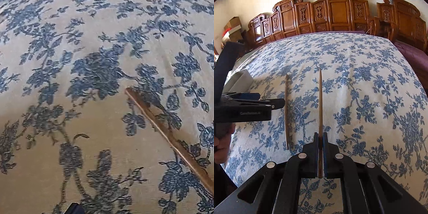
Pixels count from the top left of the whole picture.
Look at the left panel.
measured depth of the blue-flowered cloth seen at x=130, y=25 = 237 mm
point x=12, y=170 distance from lens = 154 mm
point x=130, y=183 camera distance = 131 mm
depth of point x=202, y=44 = 202 mm
